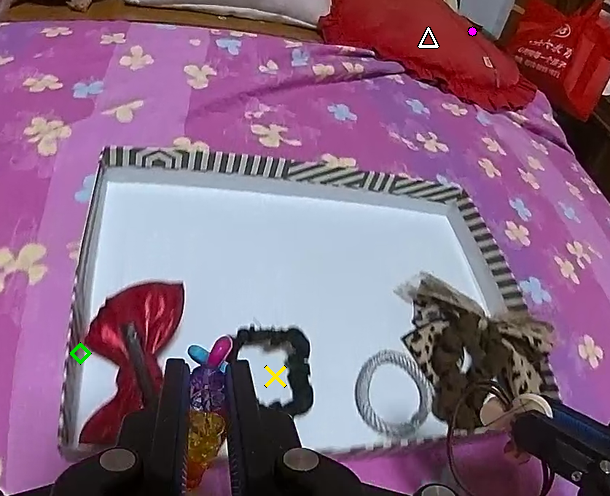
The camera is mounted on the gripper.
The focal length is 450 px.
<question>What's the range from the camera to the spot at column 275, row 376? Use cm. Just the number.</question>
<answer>26.7</answer>
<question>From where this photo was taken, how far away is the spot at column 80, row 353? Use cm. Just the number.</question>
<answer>22.7</answer>
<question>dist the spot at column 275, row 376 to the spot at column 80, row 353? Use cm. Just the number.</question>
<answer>11.8</answer>
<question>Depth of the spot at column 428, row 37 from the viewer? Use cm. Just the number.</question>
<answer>73.1</answer>
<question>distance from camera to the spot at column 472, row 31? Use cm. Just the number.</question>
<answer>77.6</answer>
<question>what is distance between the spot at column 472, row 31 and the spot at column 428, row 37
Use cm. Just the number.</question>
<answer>13.1</answer>
